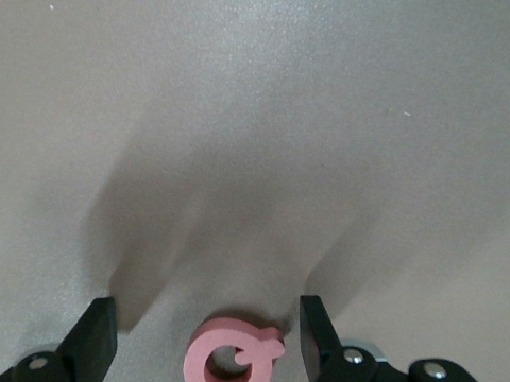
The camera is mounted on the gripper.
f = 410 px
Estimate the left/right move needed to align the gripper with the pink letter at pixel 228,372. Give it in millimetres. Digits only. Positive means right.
+9
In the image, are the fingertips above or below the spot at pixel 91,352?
above
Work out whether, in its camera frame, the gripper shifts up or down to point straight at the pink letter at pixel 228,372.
down
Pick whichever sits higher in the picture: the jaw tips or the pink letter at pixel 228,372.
the jaw tips
